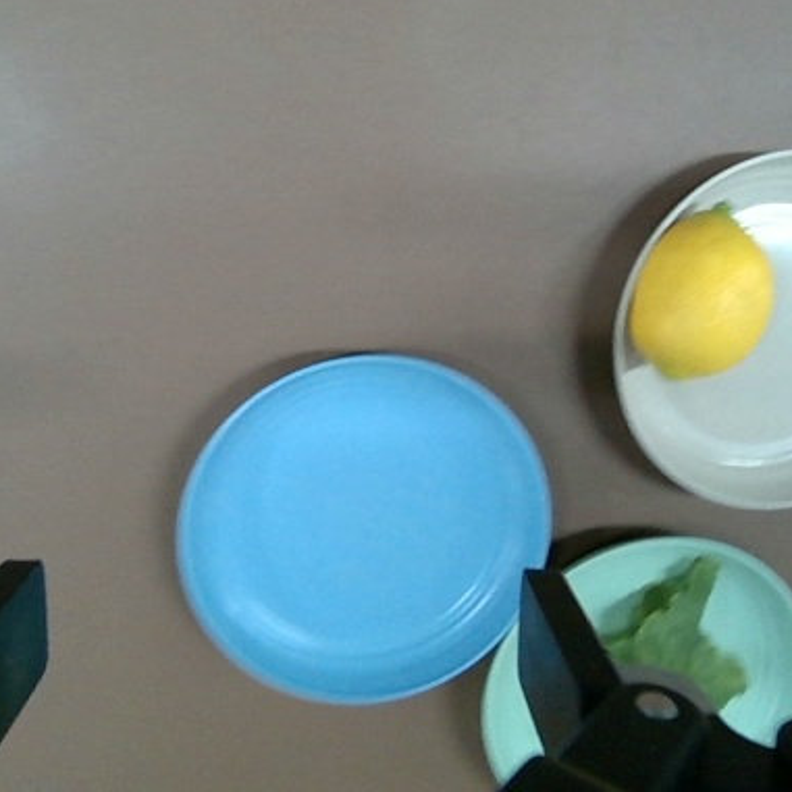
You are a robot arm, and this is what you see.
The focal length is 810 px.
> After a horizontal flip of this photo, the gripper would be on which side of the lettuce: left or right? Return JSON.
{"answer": "right"}
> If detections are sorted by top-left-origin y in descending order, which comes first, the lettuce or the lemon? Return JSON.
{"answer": "the lettuce"}
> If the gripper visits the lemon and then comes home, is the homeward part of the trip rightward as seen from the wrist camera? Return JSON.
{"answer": "no"}
